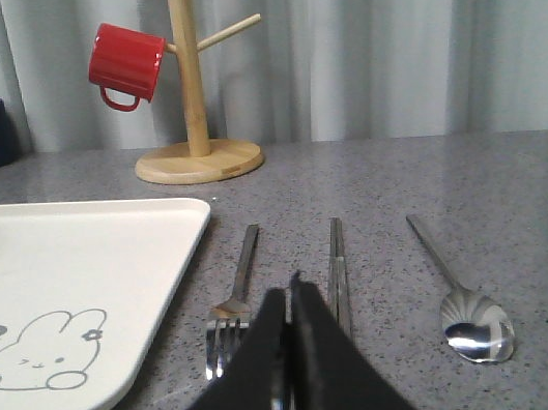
**From the camera's viewpoint, on which side of the fork handle at column 252, row 231 is the spoon handle at column 415, row 222 not located: left or right?**
left

**To narrow the gap between the fork handle at column 252, row 231 and the spoon handle at column 415, row 222 by nudging only the spoon handle at column 415, row 222, which side of the spoon handle at column 415, row 222 do you touch, left or right, in the camera's view?**
right

